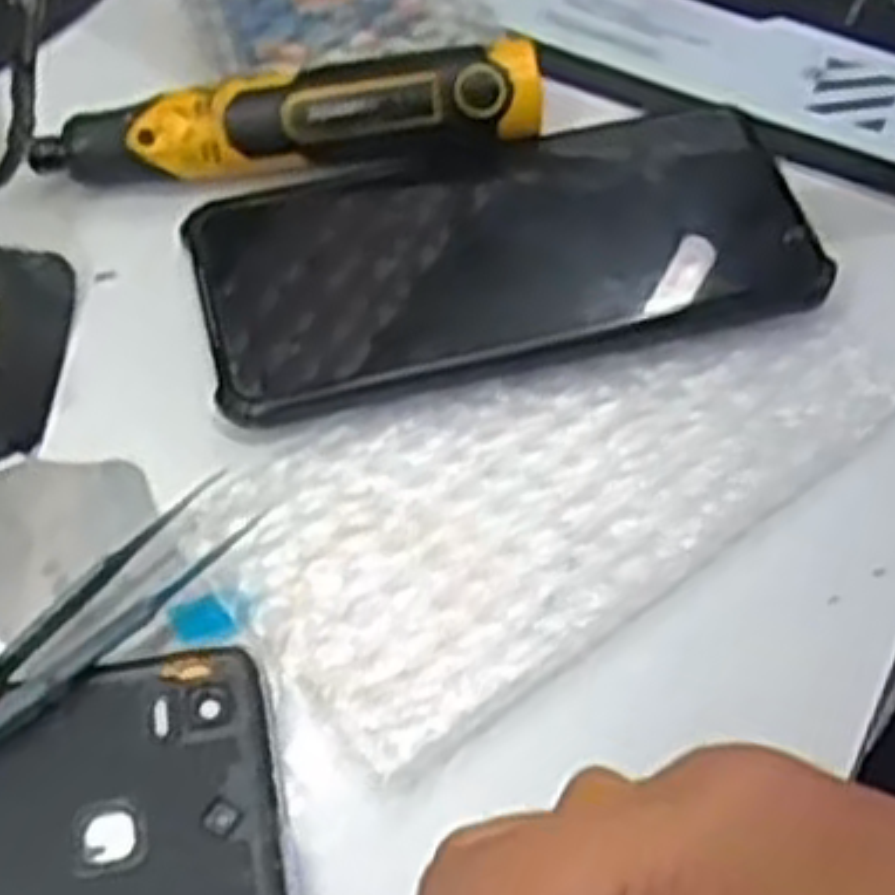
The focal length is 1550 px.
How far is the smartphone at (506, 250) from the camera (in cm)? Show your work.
Edge pixels: (205, 333), (799, 201)
True span across the line of sight ≈ 16.5 cm
Apparent span = √((799 - 205)² + (333 - 201)²) = 608 px
Depth = focal length × true span / apparent span = 1550 × 16.5 / 608 = 42.1 cm
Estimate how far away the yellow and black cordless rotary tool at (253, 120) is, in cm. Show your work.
Edge pixels: (26, 157), (543, 83)
True span across the line of sight ≈ 14.8 cm
Apparent span = √((543 - 26)² + (157 - 83)²) = 522 px
Depth = focal length × true span / apparent span = 1550 × 14.8 / 522 = 43.9 cm
